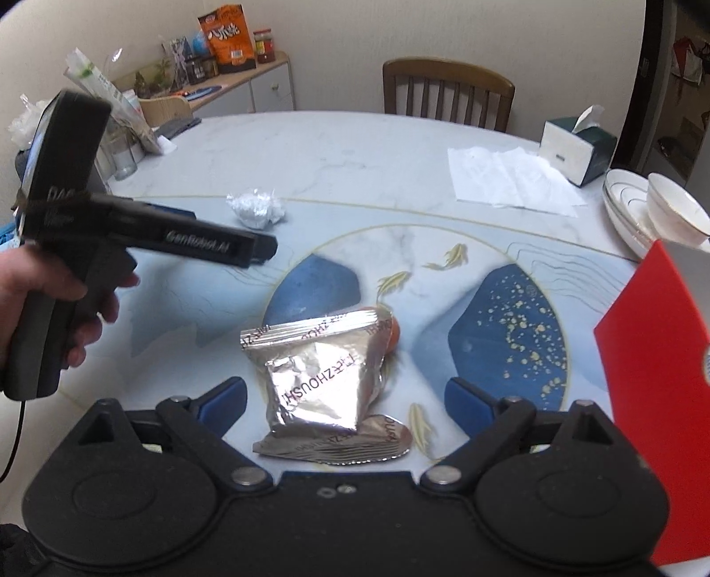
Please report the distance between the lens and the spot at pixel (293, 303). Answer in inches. 11 inches
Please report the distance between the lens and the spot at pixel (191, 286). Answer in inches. 11 inches
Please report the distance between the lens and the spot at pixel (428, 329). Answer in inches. 10 inches
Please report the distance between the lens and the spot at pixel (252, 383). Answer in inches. 9 inches
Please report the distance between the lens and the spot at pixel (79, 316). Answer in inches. 6 inches
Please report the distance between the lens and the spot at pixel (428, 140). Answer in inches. 18 inches
